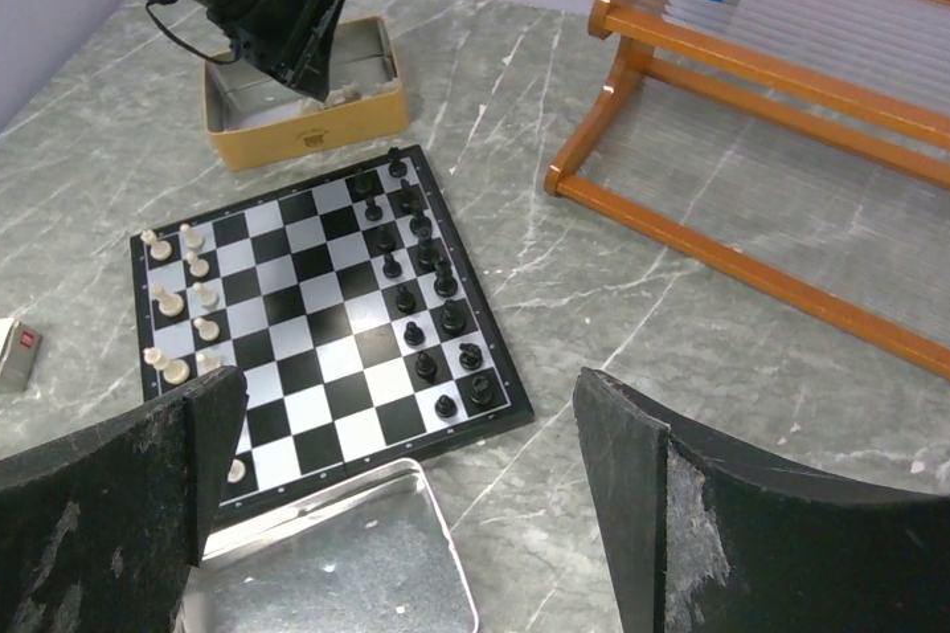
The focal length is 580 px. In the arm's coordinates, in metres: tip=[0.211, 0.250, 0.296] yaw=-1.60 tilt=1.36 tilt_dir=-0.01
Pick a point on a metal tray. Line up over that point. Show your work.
Metal tray: at (343, 566)
Spot straight below the gripper: (466, 533)
Offset right in the picture ~ -0.085 m
Offset up in the picture ~ -0.022 m
Picture right, in the arm's axes = (cos(yaw), sin(yaw)) = (cos(-1.60), sin(-1.60)) = (-0.029, -1.000)
Picture up, in the arm's axes = (-sin(yaw), cos(yaw)) = (1.000, -0.029)
Move = offset right * picture right + offset up * picture up = -0.085 * (-0.029, -1.000) + (-0.022) * (1.000, -0.029) = (-0.020, 0.086) m
Target = tip + move = (0.211, 0.250) + (-0.020, 0.086) = (0.191, 0.336) m
Distance to move = sqrt((-0.020)**2 + 0.086**2) = 0.088 m
Lined up before the move (within 0.02 m)? 0.088 >= 0.02, so no
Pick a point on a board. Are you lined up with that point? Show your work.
Board: at (304, 314)
Spot straight below the gripper: (466, 533)
Offset right in the picture ~ -0.127 m
Offset up in the picture ~ 0.168 m
Picture right, in the arm's axes = (cos(yaw), sin(yaw)) = (cos(-1.60), sin(-1.60)) = (-0.029, -1.000)
Picture up, in the arm's axes = (-sin(yaw), cos(yaw)) = (1.000, -0.029)
Move = offset right * picture right + offset up * picture up = -0.127 * (-0.029, -1.000) + 0.168 * (1.000, -0.029) = (0.172, 0.122) m
Target = tip + move = (0.211, 0.250) + (0.172, 0.122) = (0.383, 0.372) m
Distance to move = sqrt(0.172**2 + 0.122**2) = 0.211 m
Lined up (within 0.02 m)? 0.211 >= 0.02, so no
